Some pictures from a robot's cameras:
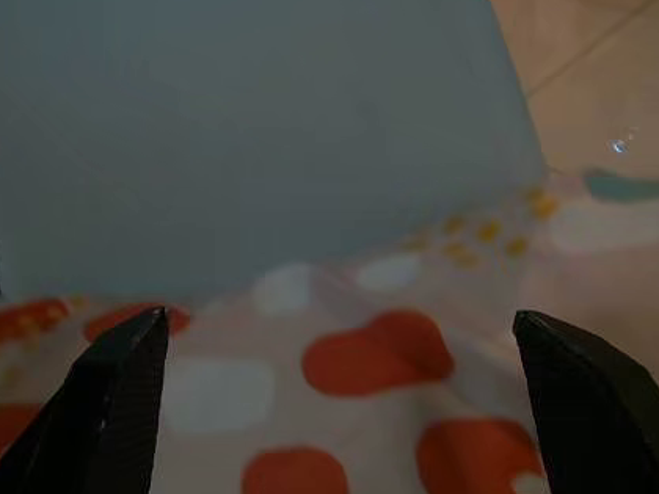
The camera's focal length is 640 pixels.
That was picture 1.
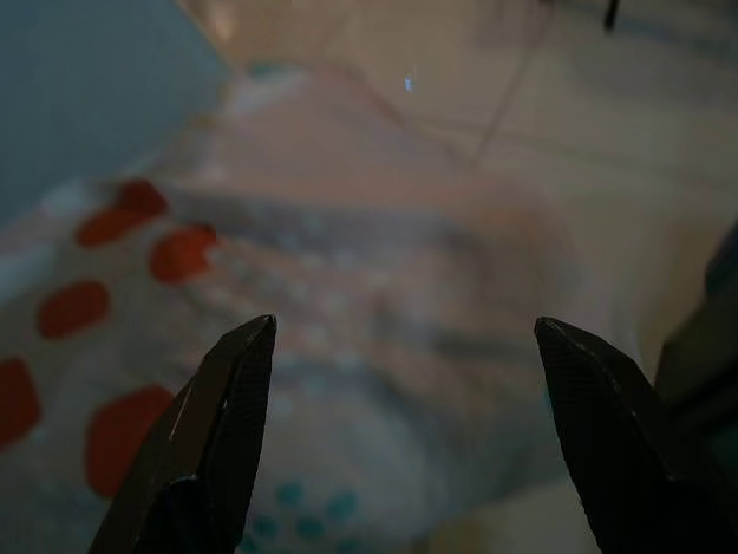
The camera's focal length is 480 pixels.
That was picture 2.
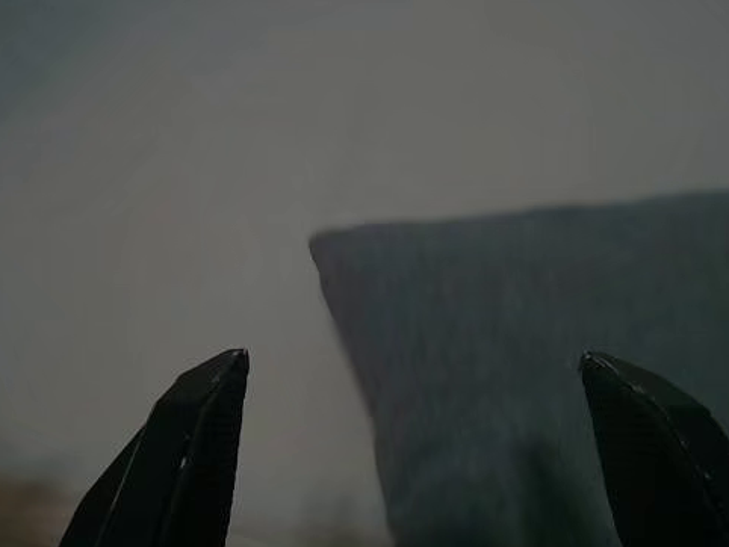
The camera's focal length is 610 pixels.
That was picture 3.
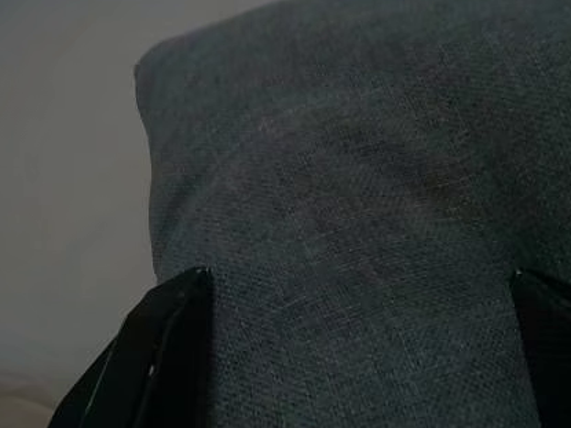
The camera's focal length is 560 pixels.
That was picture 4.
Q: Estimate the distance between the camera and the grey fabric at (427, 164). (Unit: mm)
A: About 116 millimeters.
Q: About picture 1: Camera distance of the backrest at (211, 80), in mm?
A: About 388 millimeters.
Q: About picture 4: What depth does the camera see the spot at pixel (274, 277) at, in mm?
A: About 108 millimeters.
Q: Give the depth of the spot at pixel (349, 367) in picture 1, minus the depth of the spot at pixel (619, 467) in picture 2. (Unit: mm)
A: 246 millimeters.
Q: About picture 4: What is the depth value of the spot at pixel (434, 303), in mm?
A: About 103 millimeters.
